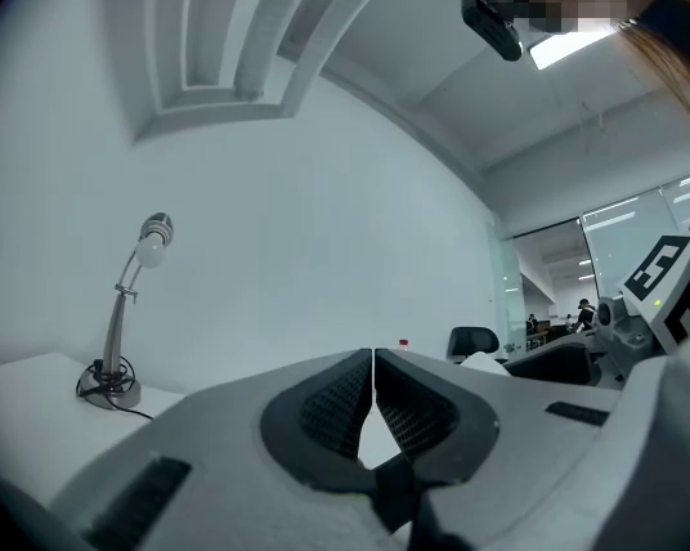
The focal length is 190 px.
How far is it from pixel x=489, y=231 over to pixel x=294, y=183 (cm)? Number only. 196.5
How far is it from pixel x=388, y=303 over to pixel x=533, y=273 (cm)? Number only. 462.4
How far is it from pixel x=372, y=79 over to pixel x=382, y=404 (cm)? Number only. 233.5
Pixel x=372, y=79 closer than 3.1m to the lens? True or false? True.
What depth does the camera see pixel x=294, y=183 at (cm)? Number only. 70.5
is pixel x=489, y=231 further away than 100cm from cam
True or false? True.
